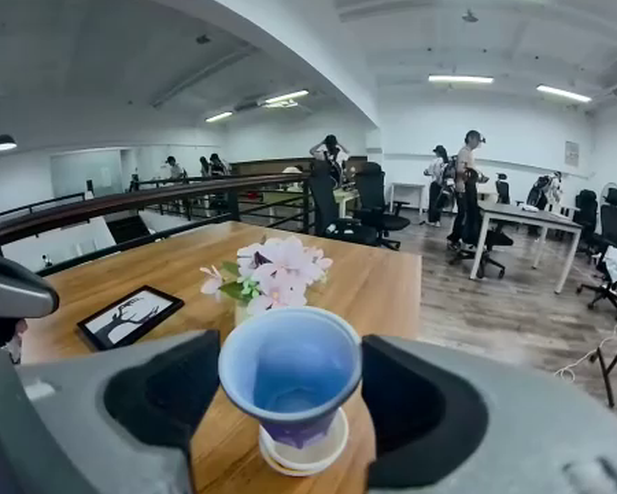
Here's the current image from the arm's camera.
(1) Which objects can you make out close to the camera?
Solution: There is a blue and purple cup held between the gripper's fingers, a pale saucer-like dish, pink flowers and a black-framed picture.
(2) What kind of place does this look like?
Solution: It looks like a large open office or workshop with white walls, desks and rolling chairs.
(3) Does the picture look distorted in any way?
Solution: Yes, it has a wide-angle fisheye look that makes straight lines appear curved, especially toward the edges.
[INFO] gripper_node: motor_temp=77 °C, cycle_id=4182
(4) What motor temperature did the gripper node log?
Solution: The gripper node logged a motor temperature of 77 °C.
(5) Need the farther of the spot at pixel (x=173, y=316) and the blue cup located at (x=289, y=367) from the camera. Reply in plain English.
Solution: That's the spot at pixel (x=173, y=316).
